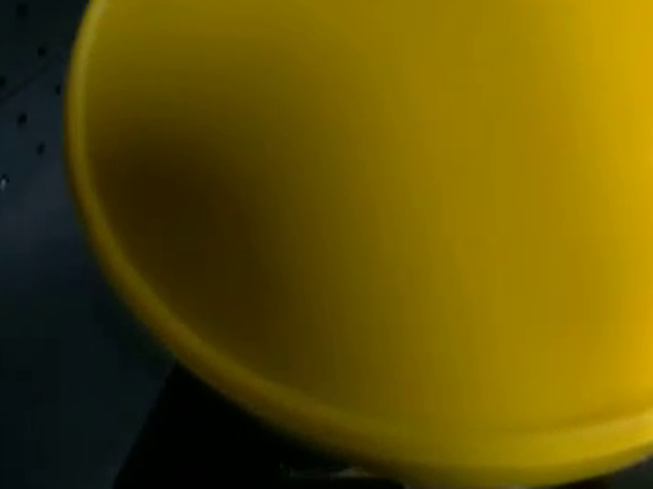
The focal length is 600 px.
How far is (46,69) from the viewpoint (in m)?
0.321

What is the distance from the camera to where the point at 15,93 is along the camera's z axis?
12.31 inches

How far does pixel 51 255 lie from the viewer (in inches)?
13.15

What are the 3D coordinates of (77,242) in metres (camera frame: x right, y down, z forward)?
(-0.138, -0.001, 0.339)

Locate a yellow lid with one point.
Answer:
[461, 177]

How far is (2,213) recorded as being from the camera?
1.076 feet

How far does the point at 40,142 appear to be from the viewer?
333mm

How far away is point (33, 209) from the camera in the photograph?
1.104 ft

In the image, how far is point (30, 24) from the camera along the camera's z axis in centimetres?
30.4

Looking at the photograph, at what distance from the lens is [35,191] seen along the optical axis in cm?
33.7
